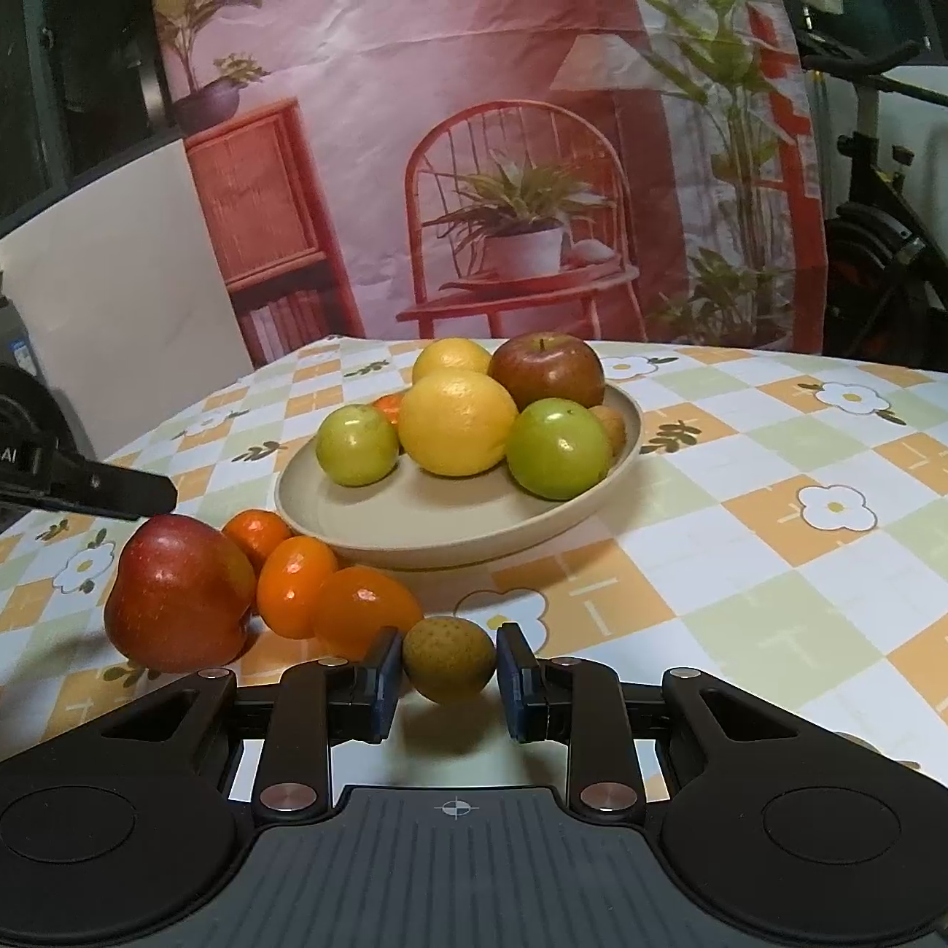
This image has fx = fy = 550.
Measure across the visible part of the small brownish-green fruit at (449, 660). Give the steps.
Actual size ≈ 2.4 cm
Edge pixels: (439, 615), (459, 701)
Size in pixels = √((459 − 439)² + (701 − 615)²) = 88 px
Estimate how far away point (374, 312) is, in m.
0.903
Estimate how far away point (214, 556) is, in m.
0.187
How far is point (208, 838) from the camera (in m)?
0.046
